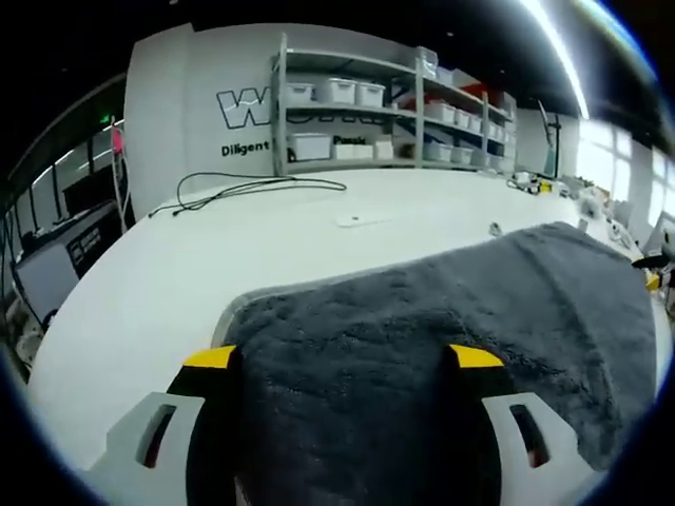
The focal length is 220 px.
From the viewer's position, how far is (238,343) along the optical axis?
0.122 m

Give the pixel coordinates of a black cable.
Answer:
(248,190)

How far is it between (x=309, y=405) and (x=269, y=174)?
8.400ft

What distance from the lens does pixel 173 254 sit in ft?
0.791

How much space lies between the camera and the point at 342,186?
1.872ft

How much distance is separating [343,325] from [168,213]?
0.561 metres

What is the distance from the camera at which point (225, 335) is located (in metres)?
0.129

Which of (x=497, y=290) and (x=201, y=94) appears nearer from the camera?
(x=497, y=290)

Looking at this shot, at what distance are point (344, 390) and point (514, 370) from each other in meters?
0.103

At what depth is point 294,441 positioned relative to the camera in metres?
0.070

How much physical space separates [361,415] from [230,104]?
8.706 feet

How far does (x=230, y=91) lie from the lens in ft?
5.631

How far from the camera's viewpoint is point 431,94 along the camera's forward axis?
2550 mm

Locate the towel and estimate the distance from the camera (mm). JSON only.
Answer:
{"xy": [443, 317], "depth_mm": 139}

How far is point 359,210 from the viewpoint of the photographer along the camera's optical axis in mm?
380

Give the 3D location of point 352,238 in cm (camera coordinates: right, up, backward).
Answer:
(1.4, 1.6, -27.1)

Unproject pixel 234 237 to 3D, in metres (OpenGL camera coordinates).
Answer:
(-0.148, 0.019, -0.284)

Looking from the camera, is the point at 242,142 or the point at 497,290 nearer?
the point at 497,290

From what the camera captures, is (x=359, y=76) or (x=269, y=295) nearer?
(x=269, y=295)
